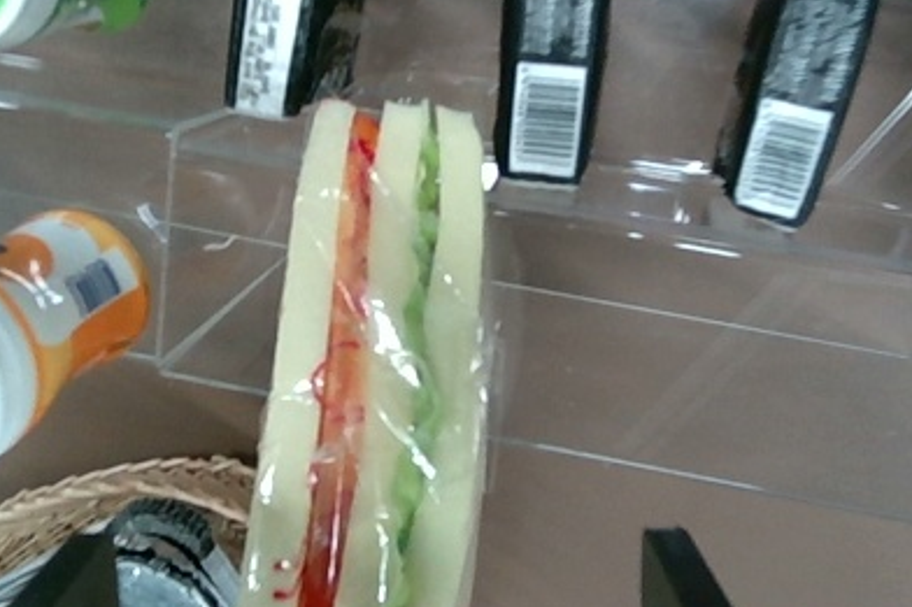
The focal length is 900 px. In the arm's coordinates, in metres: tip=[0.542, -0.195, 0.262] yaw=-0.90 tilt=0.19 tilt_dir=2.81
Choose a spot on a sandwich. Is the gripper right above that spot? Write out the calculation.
Sandwich: pixel (354, 591)
Going straight down, the gripper lands at: (445, 397)
Error right in the picture ≈ -0.015 m
Error up in the picture ≈ -0.032 m
Picture right, in the arm's axes = (cos(yaw), sin(yaw)) = (cos(-0.90), sin(-0.90)) = (0.622, -0.783)
Picture up, in the arm's axes = (-sin(yaw), cos(yaw)) = (0.783, 0.622)
Move = error right · picture right + error up · picture up = -0.015 · (0.622, -0.783) + (-0.032) · (0.783, 0.622) = (-0.034, -0.008) m
Goal = tip + move = (0.542, -0.195) + (-0.034, -0.008) = (0.508, -0.203) m
Distance to move = √((-0.034)² + (-0.008)²) = 0.035 m
Lined up (within 0.02 m)? 0.035 ≥ 0.02, so no
